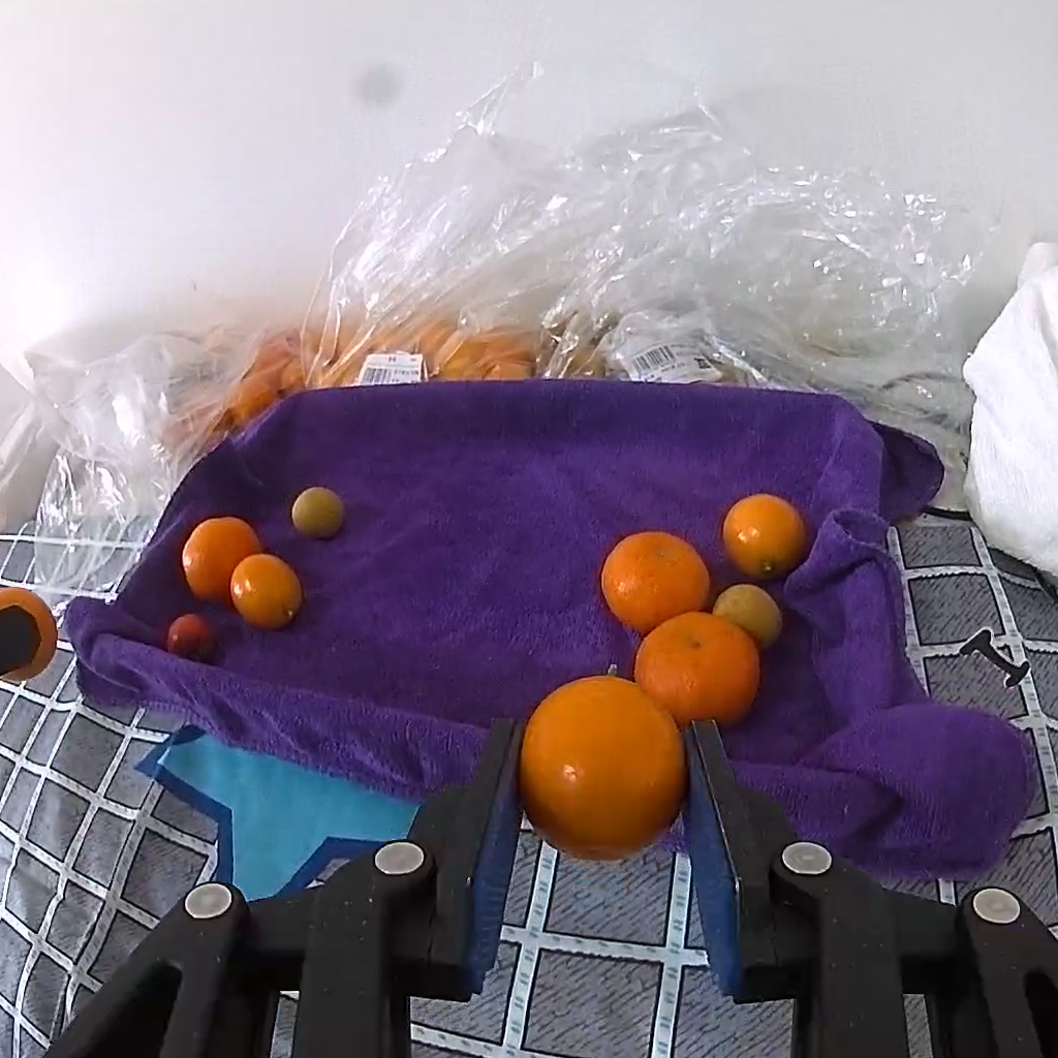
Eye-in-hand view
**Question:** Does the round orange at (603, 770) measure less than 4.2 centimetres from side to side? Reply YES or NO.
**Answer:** YES

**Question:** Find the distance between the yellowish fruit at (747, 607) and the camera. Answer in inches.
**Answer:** 8.7 inches

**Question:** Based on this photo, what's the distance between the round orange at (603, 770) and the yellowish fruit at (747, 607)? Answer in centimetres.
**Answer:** 13.5 centimetres

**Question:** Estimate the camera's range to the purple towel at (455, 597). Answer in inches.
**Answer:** 10.5 inches

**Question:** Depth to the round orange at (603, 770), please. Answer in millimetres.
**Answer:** 99 millimetres

